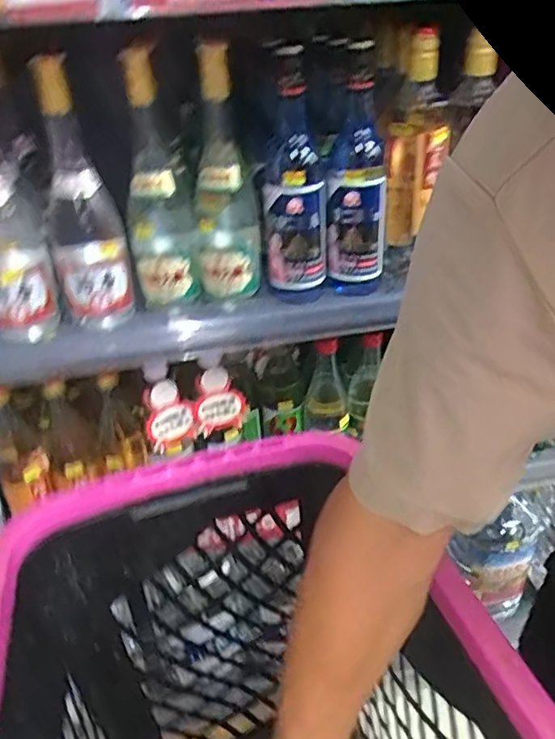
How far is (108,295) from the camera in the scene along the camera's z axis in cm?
63.9

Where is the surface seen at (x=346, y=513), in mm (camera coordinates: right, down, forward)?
(46, 95, 393)

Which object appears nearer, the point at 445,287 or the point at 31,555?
the point at 445,287

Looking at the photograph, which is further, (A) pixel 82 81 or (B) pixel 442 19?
(B) pixel 442 19

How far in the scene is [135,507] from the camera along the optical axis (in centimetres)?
61.9

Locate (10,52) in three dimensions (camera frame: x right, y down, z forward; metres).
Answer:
(-0.286, -0.340, 0.635)

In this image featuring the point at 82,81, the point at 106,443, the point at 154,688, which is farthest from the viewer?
the point at 106,443

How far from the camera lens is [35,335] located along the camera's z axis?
0.642 meters

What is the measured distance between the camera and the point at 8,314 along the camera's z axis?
622mm

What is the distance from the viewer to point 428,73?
0.595m

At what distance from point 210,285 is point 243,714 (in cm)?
56.4

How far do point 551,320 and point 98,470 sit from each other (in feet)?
2.210

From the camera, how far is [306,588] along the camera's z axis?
1.313ft

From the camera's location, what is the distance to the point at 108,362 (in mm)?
678

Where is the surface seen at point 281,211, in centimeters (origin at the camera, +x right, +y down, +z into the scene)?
(0.5, -16.9, 63.5)

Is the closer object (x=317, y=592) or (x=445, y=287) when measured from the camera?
(x=445, y=287)

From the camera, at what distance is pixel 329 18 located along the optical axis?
2.216 feet

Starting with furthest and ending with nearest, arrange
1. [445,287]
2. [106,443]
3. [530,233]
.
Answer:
1. [106,443]
2. [445,287]
3. [530,233]

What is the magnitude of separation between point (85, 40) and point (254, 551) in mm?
555

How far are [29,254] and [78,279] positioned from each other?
0.244ft

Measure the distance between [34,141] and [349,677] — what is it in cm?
70.2

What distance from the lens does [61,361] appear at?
0.659 m

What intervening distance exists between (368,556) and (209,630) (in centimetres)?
39.2
